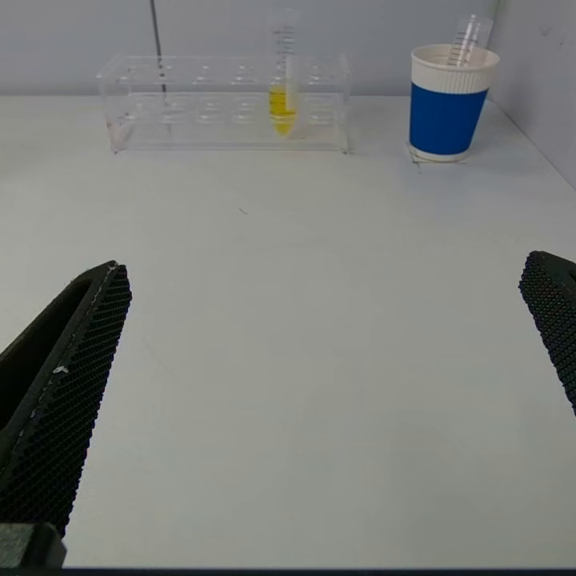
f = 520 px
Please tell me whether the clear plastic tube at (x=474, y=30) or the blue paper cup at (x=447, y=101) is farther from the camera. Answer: the clear plastic tube
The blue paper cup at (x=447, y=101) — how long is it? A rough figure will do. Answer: 90 mm
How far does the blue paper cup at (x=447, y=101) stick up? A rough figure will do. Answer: 90 mm
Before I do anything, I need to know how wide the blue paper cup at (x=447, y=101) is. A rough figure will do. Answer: 63 mm
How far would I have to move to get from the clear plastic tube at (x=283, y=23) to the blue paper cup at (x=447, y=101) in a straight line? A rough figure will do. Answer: 267 mm
